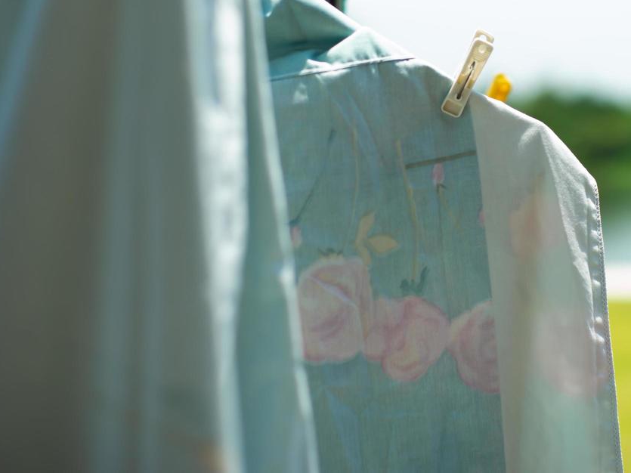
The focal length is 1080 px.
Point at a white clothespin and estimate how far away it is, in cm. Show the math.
Location: (468, 74)
Opposite edges: (449, 114), (487, 33)
Apparent span = √((487 − 449)² + (114 − 33)²) = 89 px
Actual span ≈ 6.3 cm
Distance from the camera = focal length × actual span / apparent span = 1080 × 6.3 / 89 = 76.4 cm
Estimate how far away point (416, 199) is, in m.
0.785
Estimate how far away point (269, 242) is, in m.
0.590
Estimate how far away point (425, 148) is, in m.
0.781
